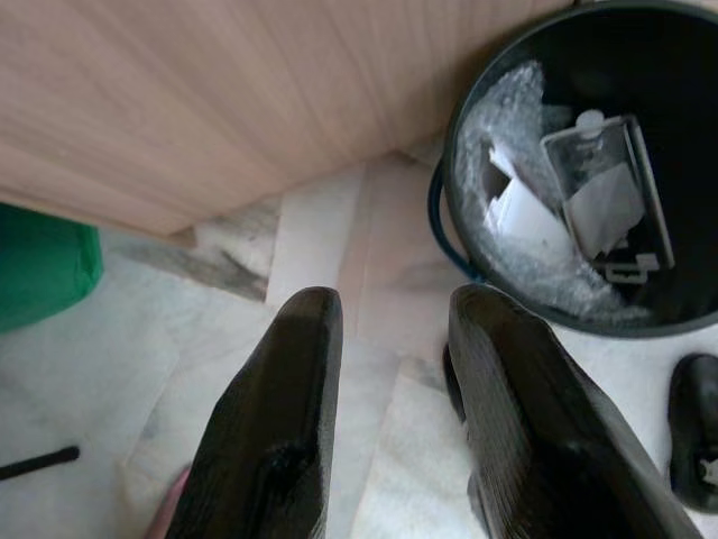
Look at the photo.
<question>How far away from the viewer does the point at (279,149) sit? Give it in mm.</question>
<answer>555 millimeters</answer>
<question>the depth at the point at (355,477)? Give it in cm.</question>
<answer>65.8 centimeters</answer>
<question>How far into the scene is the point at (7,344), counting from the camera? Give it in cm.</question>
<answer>86.6 centimeters</answer>
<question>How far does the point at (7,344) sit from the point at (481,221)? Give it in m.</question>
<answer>0.928 meters</answer>
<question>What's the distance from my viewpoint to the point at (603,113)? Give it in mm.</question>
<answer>534 millimeters</answer>
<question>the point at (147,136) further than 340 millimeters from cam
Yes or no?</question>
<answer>yes</answer>
